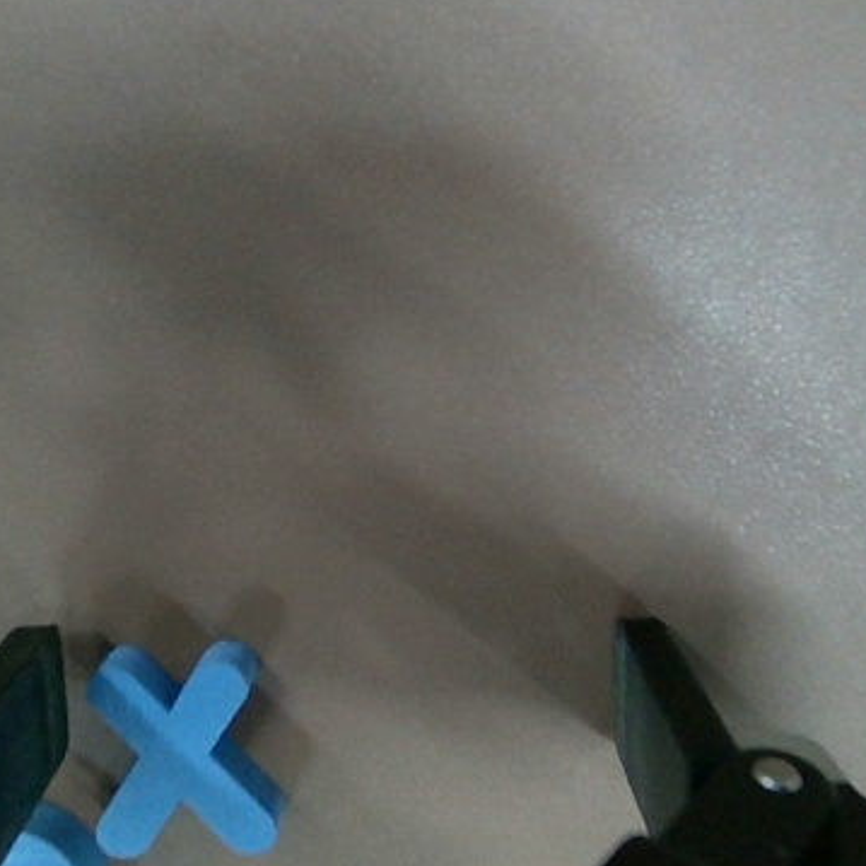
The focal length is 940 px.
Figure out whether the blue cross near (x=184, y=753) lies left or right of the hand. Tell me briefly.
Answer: It's left for the blue cross near (x=184, y=753).
